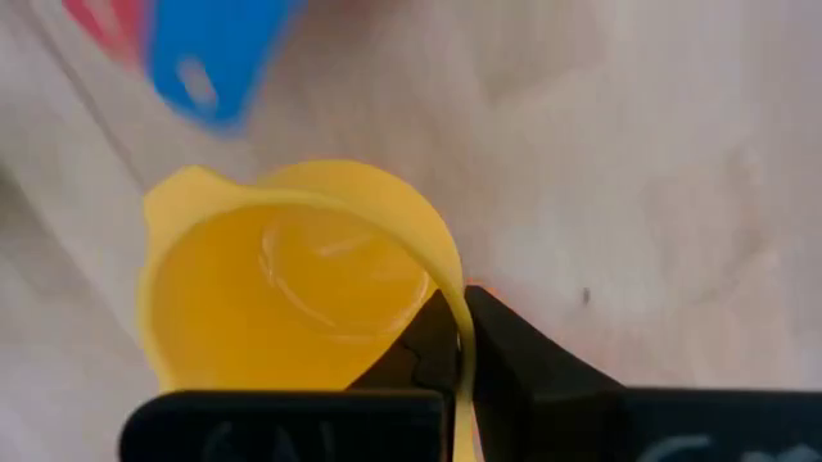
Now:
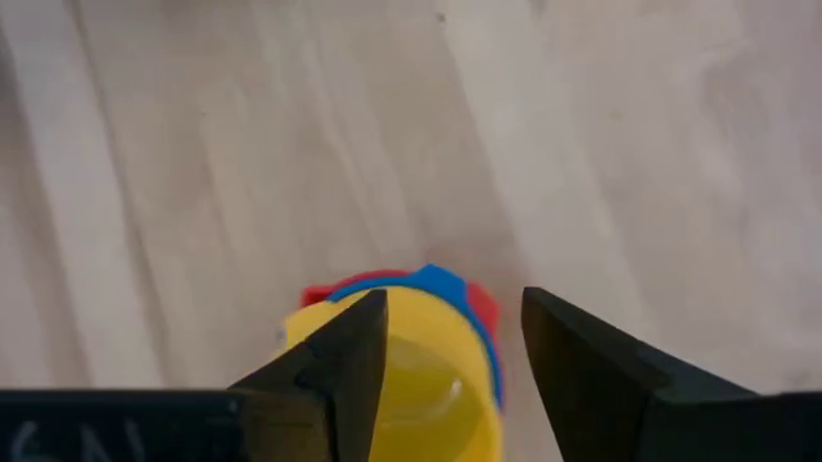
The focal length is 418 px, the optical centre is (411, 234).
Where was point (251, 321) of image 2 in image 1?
out of view
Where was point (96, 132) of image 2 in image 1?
out of view
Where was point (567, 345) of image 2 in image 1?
on the gripper
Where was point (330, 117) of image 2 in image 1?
out of view
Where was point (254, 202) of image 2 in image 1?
out of view
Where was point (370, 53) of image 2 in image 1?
out of view
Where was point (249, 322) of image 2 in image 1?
out of view
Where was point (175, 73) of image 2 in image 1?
out of view
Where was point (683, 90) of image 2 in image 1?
out of view
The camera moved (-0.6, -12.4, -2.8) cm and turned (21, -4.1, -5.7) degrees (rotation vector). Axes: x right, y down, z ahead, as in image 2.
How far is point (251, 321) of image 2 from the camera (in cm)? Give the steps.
Same point in image 1: out of view, so can't triangulate
Depth by eye ≈ 21.2 cm
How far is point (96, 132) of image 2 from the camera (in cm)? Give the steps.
Same point in image 1: out of view, so can't triangulate
Depth by eye ≈ 22.5 cm
